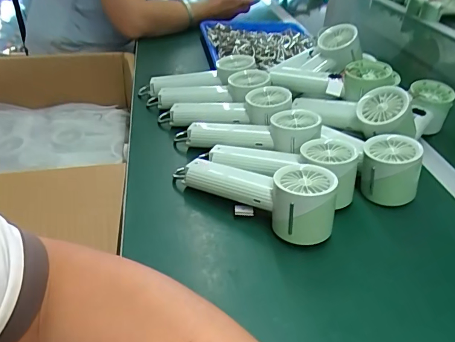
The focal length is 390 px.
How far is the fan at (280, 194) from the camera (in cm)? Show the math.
Edge pixels: (173, 178), (337, 186)
Actual size: about 18.1 cm
Apparent size = sqrt((337 - 173)^2 + (186 - 178)^2) = 164 px
Distance = focal length * actual size / apparent size = 390 * 18.1 / 164 = 43.0 cm
